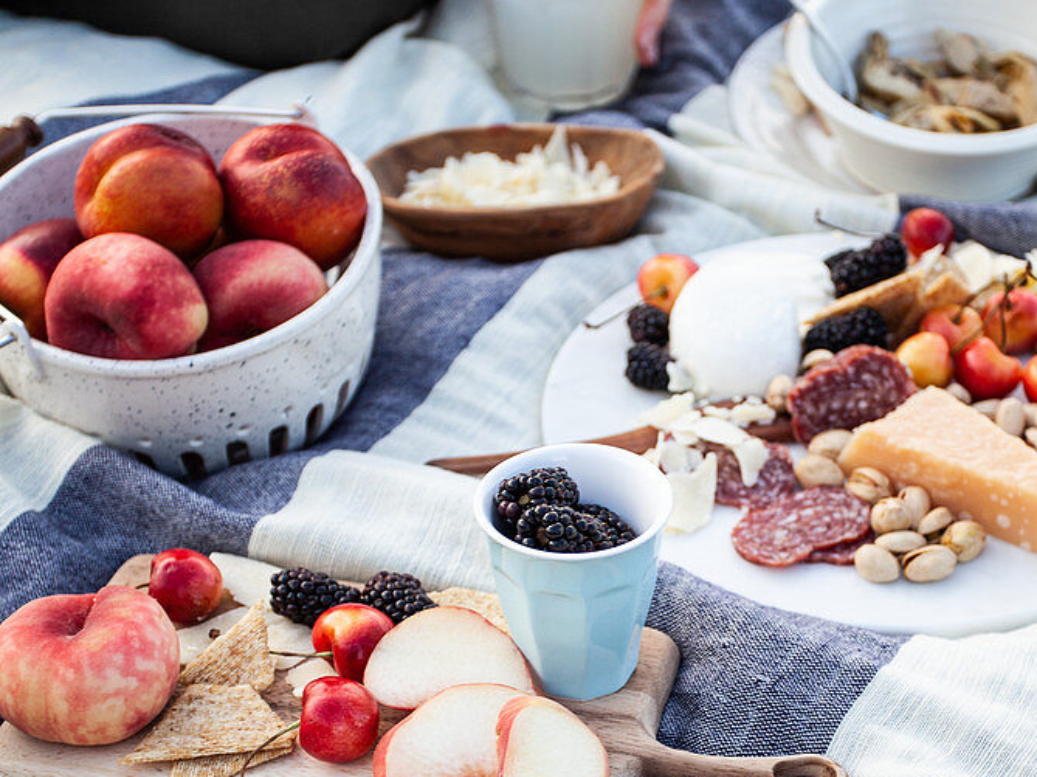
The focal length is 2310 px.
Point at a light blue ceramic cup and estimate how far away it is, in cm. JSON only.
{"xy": [580, 588], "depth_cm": 77.4}
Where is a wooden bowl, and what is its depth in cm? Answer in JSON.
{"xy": [518, 221], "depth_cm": 100.1}
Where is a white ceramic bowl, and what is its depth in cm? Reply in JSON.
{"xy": [912, 34], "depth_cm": 110.6}
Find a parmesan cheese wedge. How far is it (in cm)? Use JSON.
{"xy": [975, 472], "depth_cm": 86.1}
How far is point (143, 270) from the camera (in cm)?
85.0
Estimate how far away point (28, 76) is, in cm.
106.7
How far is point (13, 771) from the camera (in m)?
0.780
